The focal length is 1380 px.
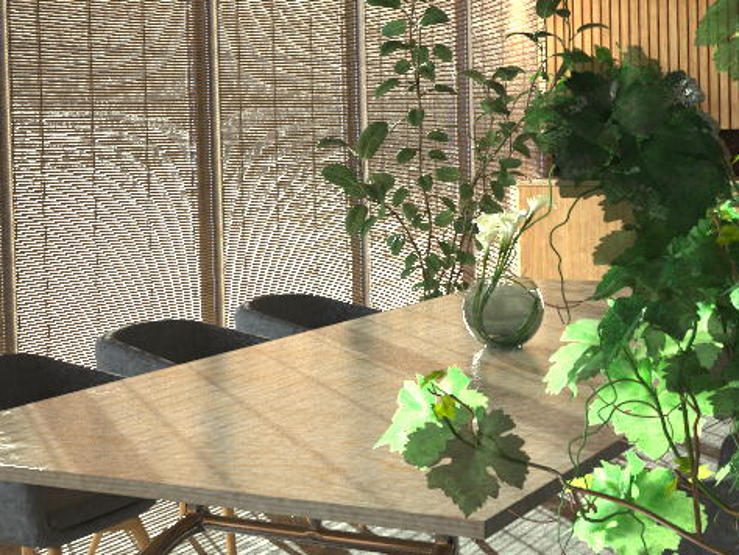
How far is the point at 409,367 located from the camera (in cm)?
464

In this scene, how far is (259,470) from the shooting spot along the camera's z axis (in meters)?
3.36

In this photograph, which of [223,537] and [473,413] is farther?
[223,537]

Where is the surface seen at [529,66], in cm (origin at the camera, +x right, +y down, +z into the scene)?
(125, -166, 1073)

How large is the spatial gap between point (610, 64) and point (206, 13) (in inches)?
258

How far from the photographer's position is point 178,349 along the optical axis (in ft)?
19.6

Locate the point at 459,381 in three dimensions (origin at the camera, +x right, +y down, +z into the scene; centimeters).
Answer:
(7, 8, 111)

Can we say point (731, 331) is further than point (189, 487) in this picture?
No

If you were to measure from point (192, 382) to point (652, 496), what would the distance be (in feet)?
11.5

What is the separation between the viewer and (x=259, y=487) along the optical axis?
10.5ft

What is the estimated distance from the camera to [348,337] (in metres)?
5.33

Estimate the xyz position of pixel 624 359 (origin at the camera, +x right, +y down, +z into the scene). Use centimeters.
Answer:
(19, 6, 103)

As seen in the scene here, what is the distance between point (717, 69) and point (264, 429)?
306 centimetres

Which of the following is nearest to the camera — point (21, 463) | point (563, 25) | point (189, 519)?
point (21, 463)

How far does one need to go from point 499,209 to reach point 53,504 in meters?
4.82

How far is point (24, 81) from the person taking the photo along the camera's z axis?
246 inches

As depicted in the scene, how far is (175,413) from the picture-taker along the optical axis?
13.3 feet

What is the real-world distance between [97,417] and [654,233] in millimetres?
3304

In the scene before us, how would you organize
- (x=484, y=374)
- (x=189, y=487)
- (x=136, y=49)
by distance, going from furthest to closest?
(x=136, y=49), (x=484, y=374), (x=189, y=487)

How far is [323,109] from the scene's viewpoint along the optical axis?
827cm

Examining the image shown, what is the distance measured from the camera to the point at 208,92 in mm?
7364

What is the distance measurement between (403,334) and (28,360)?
1.37 meters

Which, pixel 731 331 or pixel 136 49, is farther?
pixel 136 49
